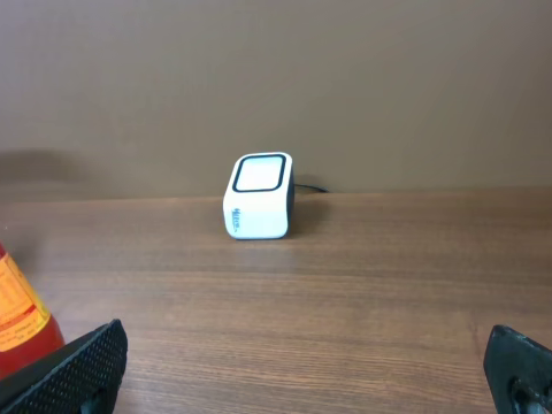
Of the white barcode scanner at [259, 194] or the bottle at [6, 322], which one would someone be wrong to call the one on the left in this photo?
the white barcode scanner
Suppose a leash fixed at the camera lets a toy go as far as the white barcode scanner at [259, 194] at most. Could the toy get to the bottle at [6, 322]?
yes
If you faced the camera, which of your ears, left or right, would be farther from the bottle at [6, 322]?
left
